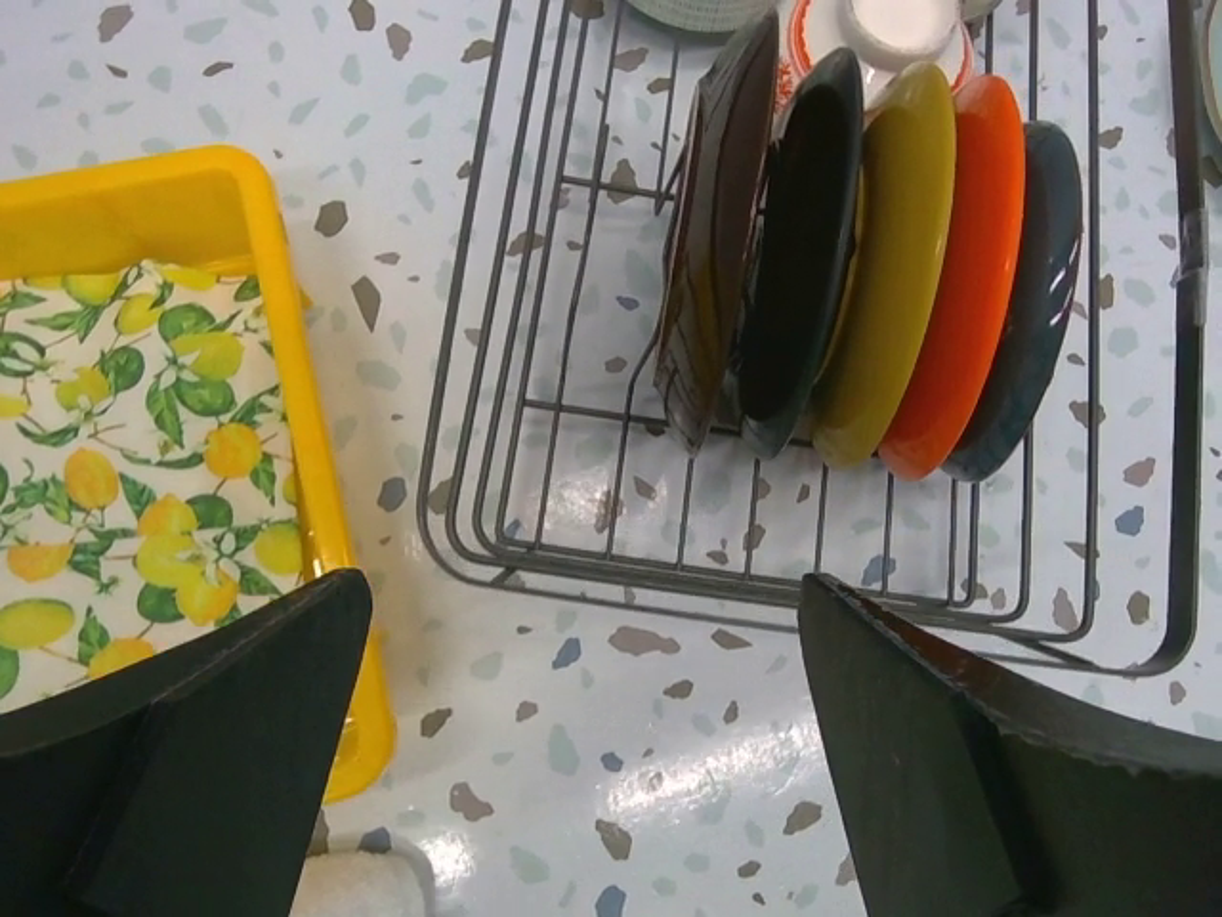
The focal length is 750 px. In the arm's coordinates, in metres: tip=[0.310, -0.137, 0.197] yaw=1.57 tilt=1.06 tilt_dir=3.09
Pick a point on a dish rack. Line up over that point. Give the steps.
Dish rack: at (558, 488)
Where the gripper would land: (563, 610)
Error right in the picture ≈ -0.003 m
Error up in the picture ≈ 0.054 m
Picture right, in the arm's axes = (cos(yaw), sin(yaw)) = (cos(1.57), sin(1.57)) = (0.001, 1.000)
Picture up, in the arm's axes = (-sin(yaw), cos(yaw)) = (-1.000, 0.001)
Move = error right · picture right + error up · picture up = -0.003 · (0.001, 1.000) + 0.054 · (-1.000, 0.001) = (-0.054, -0.003) m
Target = tip + move = (0.310, -0.137) + (-0.054, -0.003) = (0.256, -0.140) m
Distance to move = √((-0.054)² + (-0.003)²) = 0.054 m
Lined up before moving (within 0.02 m)? 0.054 ≥ 0.02, so no
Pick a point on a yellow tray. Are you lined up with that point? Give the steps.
Yellow tray: at (197, 209)
Where the gripper would land: (563, 610)
Error right in the picture ≈ -0.151 m
Error up in the picture ≈ 0.157 m
Picture right, in the arm's axes = (cos(yaw), sin(yaw)) = (cos(1.57), sin(1.57)) = (0.001, 1.000)
Picture up, in the arm's axes = (-sin(yaw), cos(yaw)) = (-1.000, 0.001)
Move = error right · picture right + error up · picture up = -0.151 · (0.001, 1.000) + 0.157 · (-1.000, 0.001) = (-0.157, -0.151) m
Target = tip + move = (0.310, -0.137) + (-0.157, -0.151) = (0.153, -0.288) m
Distance to move = √((-0.157)² + (-0.151)²) = 0.218 m
Lined up (within 0.02 m)? 0.218 ≥ 0.02, so no
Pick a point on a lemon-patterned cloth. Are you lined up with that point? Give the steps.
Lemon-patterned cloth: at (149, 516)
Where the gripper would land: (563, 610)
Error right in the picture ≈ -0.165 m
Error up in the picture ≈ 0.035 m
Picture right, in the arm's axes = (cos(yaw), sin(yaw)) = (cos(1.57), sin(1.57)) = (0.001, 1.000)
Picture up, in the arm's axes = (-sin(yaw), cos(yaw)) = (-1.000, 0.001)
Move = error right · picture right + error up · picture up = -0.165 · (0.001, 1.000) + 0.035 · (-1.000, 0.001) = (-0.035, -0.165) m
Target = tip + move = (0.310, -0.137) + (-0.035, -0.165) = (0.275, -0.302) m
Distance to move = √((-0.035)² + (-0.165)²) = 0.169 m
Lined up (within 0.02 m)? 0.169 ≥ 0.02, so no
